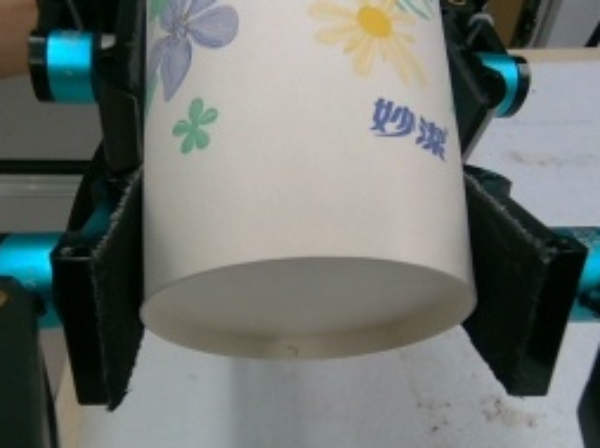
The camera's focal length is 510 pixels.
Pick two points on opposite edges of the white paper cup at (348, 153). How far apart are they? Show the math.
True size ≈ 5.3 cm
Edge pixels: (145, 153), (459, 153)
Size in the image = 459 - 145 = 314 px
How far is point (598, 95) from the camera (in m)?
0.458
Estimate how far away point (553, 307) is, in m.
0.079
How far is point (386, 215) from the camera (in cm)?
7.3
